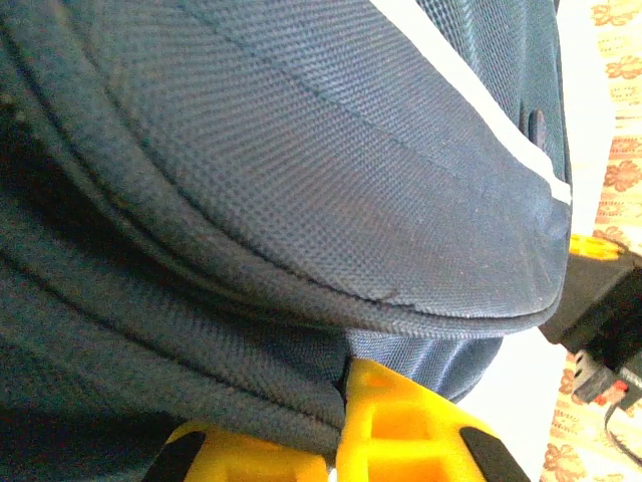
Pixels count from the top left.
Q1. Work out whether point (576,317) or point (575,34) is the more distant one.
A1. point (575,34)

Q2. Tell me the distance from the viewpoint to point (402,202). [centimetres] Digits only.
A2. 8.1

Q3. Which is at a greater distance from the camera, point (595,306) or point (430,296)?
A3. point (595,306)

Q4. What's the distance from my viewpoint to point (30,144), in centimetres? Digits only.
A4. 4.6

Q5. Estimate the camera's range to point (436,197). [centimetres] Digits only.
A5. 9.1

